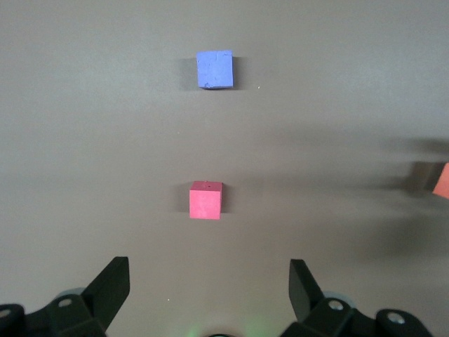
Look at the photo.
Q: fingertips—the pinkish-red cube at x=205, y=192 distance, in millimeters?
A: approximately 365 mm
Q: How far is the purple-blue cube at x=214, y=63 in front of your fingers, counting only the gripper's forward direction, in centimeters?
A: approximately 32.2 cm
